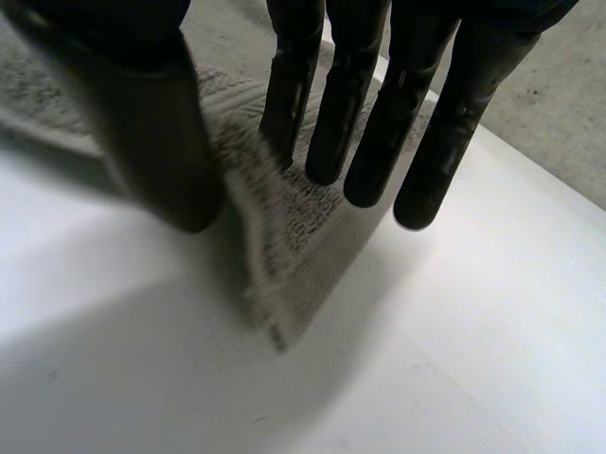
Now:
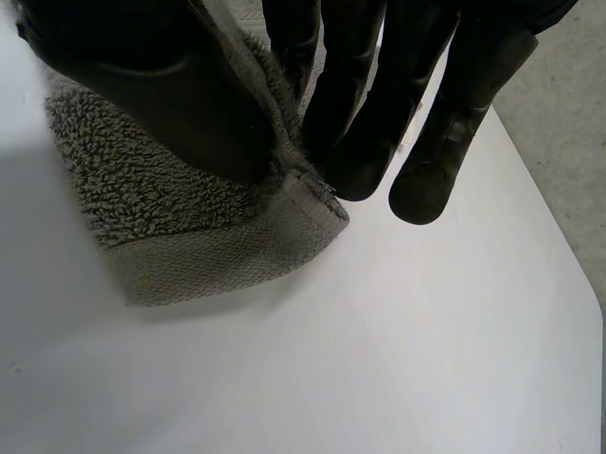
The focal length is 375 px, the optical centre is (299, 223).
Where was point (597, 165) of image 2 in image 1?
out of view
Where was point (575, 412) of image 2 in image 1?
out of view
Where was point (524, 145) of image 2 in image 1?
[592, 191]
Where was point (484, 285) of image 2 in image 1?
out of view
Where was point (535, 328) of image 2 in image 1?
out of view
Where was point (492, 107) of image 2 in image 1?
[537, 165]
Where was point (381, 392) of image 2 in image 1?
out of view
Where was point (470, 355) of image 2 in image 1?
out of view
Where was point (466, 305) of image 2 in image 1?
out of view
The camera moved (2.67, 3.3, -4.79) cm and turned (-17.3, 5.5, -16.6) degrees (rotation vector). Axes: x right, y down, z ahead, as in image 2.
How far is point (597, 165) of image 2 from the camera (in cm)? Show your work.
Match in image 1: out of view, so can't triangulate
Depth by eye ≈ 55.0 cm
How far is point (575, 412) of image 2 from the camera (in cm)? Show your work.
Match in image 1: out of view, so can't triangulate
Depth by eye ≈ 34.7 cm
